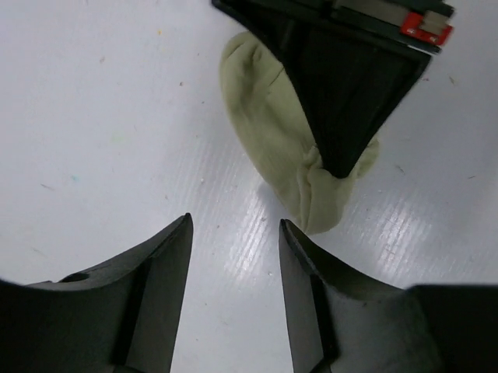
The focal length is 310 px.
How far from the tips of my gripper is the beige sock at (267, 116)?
About 82 millimeters.
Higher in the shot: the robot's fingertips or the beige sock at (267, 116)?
The beige sock at (267, 116).
